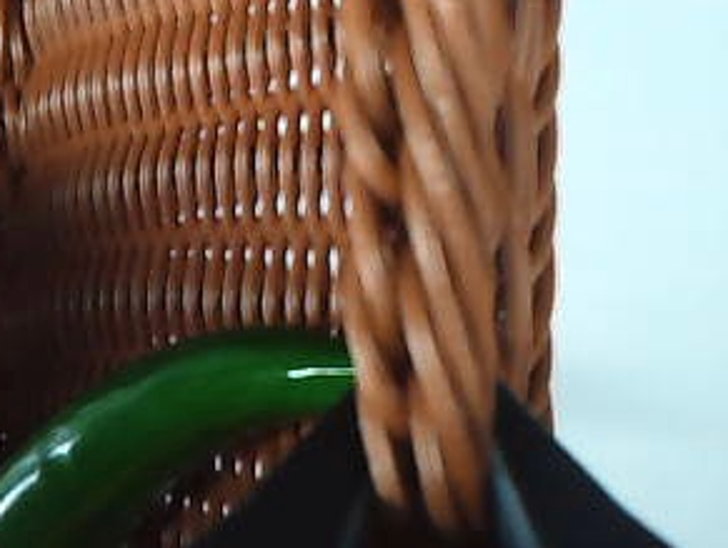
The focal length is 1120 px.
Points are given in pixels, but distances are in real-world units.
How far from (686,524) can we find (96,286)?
16.2cm

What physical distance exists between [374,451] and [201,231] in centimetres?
11.1

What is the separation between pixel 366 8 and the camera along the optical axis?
0.353 feet

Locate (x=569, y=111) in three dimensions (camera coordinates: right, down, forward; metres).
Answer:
(0.065, -0.051, 0.350)

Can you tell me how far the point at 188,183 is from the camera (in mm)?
215

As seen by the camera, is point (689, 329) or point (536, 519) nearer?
point (536, 519)

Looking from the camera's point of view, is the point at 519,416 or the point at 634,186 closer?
the point at 519,416

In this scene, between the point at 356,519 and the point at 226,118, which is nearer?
the point at 356,519

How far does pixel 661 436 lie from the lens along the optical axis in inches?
11.89

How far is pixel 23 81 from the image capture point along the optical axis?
256 millimetres

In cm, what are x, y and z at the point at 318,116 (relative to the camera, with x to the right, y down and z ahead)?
(-0.8, -2.7, 19.5)

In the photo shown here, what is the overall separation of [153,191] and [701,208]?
6.55 inches

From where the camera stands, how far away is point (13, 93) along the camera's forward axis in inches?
10.07

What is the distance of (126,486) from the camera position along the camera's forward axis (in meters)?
0.18

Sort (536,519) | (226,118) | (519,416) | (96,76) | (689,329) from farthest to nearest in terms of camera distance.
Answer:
(689,329) → (96,76) → (226,118) → (519,416) → (536,519)

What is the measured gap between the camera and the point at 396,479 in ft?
0.35

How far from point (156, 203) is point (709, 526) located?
0.539ft

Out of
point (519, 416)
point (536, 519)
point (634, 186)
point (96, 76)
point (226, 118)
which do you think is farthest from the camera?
point (634, 186)

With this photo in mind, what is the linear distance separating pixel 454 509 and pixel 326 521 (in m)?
0.02

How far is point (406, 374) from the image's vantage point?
4.29 inches

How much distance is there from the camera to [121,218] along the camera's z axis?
0.751 feet

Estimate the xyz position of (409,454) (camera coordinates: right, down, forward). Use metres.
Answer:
(0.004, 0.017, 0.109)

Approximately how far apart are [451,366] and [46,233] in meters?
0.16
